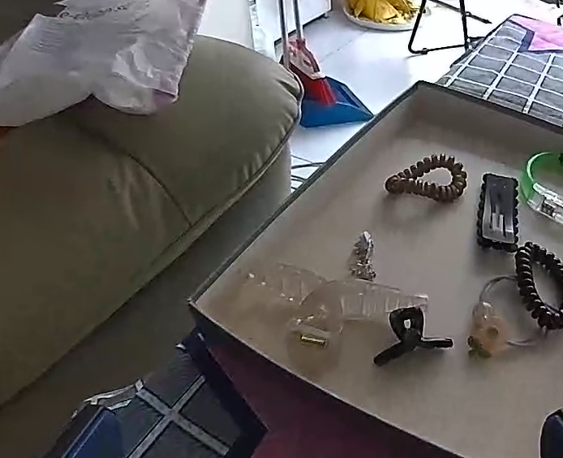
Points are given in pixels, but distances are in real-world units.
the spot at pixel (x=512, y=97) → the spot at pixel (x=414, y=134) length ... 0.142 metres.
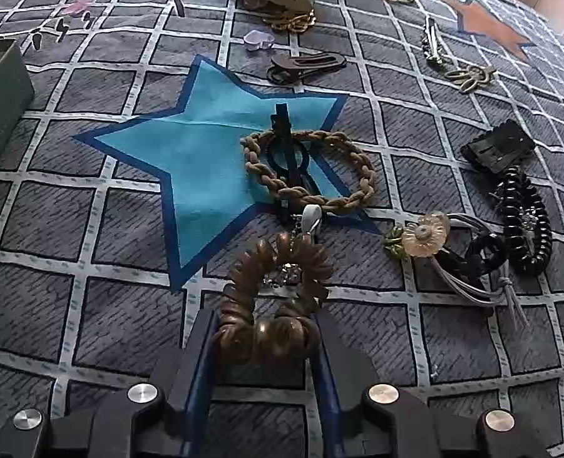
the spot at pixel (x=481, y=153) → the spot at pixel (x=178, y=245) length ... 0.170 metres.
